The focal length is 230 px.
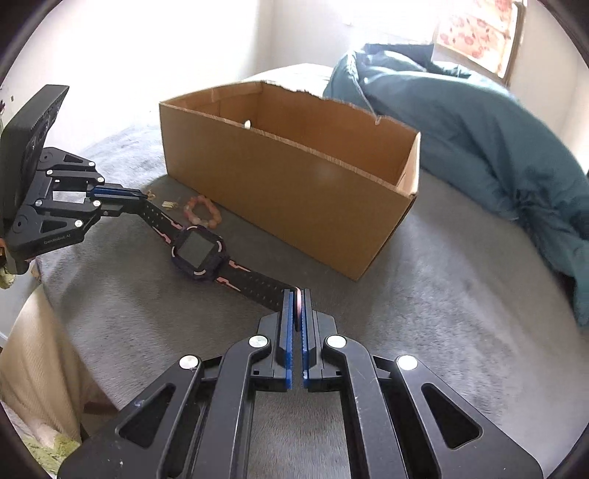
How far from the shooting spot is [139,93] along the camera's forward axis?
32.99 inches

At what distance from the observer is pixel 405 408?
0.05m

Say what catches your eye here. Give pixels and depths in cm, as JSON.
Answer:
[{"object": "watch", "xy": [196, 254], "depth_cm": 17.4}]

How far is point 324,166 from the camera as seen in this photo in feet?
0.51

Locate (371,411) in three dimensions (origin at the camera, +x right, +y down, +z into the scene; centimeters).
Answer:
(1.9, 4.5, 4.6)

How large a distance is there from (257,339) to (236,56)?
78.76 inches

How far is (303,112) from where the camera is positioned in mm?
342

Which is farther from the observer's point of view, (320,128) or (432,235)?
(320,128)

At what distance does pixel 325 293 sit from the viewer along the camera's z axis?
20.2 cm

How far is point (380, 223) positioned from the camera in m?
0.16

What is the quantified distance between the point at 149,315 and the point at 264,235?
14.0 cm

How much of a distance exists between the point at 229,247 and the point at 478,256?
0.36m

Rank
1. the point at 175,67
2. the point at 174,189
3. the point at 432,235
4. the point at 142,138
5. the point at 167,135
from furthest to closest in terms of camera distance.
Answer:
the point at 175,67
the point at 142,138
the point at 432,235
the point at 174,189
the point at 167,135

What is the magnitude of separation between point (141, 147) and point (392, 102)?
21.09 inches

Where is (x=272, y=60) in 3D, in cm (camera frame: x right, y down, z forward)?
(-26.0, -172.4, 163.3)

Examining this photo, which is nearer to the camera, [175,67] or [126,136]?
[126,136]

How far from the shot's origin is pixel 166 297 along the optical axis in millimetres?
164

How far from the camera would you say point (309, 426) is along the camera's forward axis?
0.12 metres
